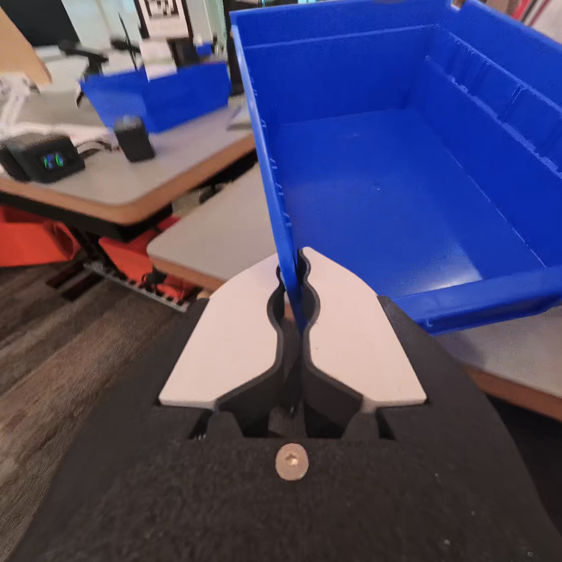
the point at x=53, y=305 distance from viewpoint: 1431 millimeters
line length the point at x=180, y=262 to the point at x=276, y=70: 243 millimeters
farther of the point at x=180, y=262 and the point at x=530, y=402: the point at x=180, y=262
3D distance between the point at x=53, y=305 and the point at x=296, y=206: 1657 millimeters
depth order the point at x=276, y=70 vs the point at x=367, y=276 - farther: the point at x=276, y=70
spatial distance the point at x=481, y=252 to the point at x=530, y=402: 129 millimeters
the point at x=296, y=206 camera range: 245 millimeters
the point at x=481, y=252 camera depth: 203 millimeters
